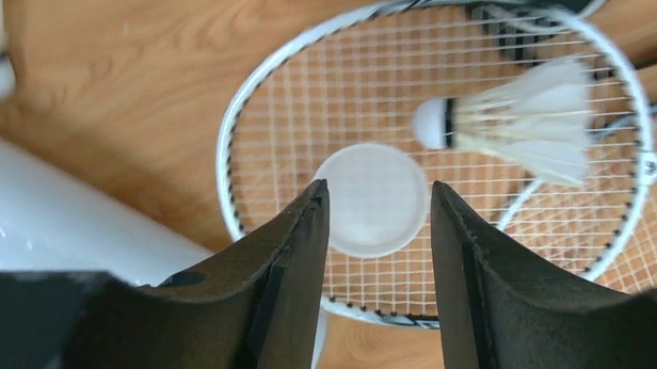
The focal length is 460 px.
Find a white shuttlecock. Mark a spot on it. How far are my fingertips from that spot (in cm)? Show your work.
Where the fingertips would meet: pixel (379, 190), depth ≈ 14.9 cm
White shuttlecock: pixel (515, 119), depth ≈ 21.2 cm
Forward = object depth − fingertip depth = 21.2 − 14.9 = 6.3 cm
Right of the fingertips ≈ 6.2 cm
Down from the fingertips ≈ -2.5 cm
Straight-line distance = √(forward² + right² + down²) = √(6.3² + 6.2² + (-2.5)²) = 9.2 cm
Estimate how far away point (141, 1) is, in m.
0.252
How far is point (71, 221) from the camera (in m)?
0.210
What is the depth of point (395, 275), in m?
0.284
